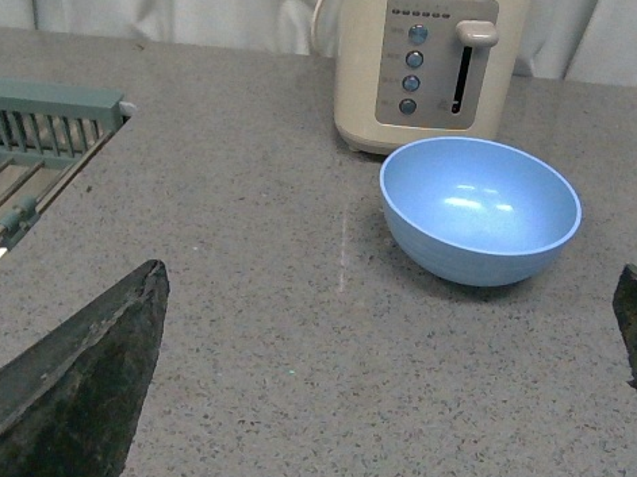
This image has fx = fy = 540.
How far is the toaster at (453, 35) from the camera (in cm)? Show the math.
Physical size ≈ 14.3 cm
Edges: (339, 27), (518, 40)
Size in pixels = √((518 − 339)² + (40 − 27)²) = 179 px
Distance from the camera = focal length × physical size / size in pixels = 540 × 14.3 / 179 = 43.1 cm
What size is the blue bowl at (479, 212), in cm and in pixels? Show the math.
Physical size ≈ 13.0 cm
Edges: (384, 211), (580, 211)
Size in pixels = 580 − 384 = 196 px
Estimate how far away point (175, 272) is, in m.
0.364
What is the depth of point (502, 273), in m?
0.328
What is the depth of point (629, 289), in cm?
9.3
